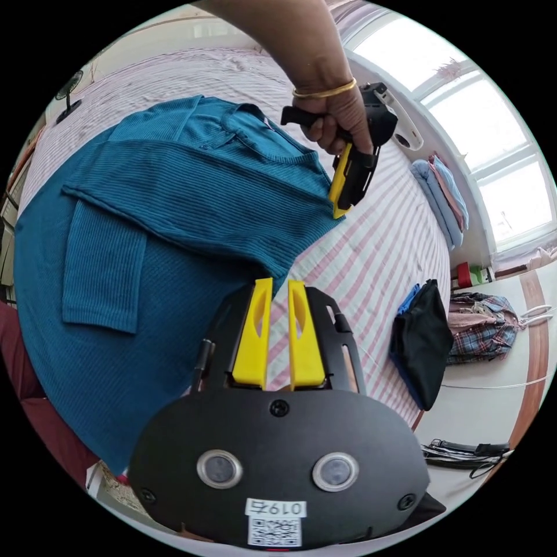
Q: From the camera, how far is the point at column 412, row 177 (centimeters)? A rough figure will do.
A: Looks like 74 cm.
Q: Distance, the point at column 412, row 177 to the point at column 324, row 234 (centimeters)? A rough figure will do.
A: Around 109 cm, point to point.
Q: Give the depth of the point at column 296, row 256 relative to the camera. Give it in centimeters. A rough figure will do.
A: It's roughly 26 cm from the lens.
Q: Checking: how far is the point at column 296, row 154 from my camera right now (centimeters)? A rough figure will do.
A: The depth is 34 cm.
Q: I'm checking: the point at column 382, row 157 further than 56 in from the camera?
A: No
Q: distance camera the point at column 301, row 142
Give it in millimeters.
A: I'd estimate 367 mm.
